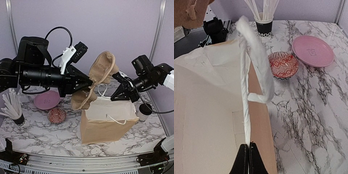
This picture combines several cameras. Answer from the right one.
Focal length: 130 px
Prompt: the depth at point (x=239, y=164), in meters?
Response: 0.064 meters.

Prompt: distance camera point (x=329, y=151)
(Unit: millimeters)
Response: 319 millimeters.

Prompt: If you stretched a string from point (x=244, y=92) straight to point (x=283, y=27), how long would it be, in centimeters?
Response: 66.8 centimeters.

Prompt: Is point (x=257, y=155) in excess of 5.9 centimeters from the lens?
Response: Yes.

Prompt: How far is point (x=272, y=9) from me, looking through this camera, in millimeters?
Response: 456 millimeters.

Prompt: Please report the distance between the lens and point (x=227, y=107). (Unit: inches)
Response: 7.9 inches.

